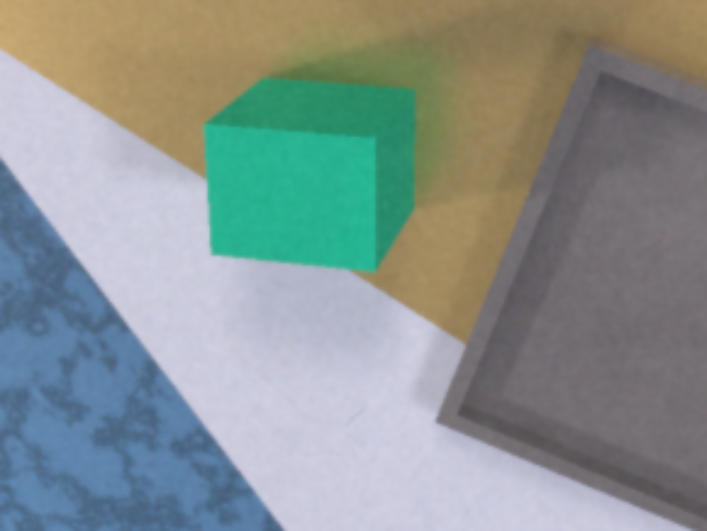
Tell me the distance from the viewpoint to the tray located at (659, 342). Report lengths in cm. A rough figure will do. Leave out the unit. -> 42
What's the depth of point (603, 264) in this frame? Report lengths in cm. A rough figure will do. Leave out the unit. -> 41
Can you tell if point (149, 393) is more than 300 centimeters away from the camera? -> no
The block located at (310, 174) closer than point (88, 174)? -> yes
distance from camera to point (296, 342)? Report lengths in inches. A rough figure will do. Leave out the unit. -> 18
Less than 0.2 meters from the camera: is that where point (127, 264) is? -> no
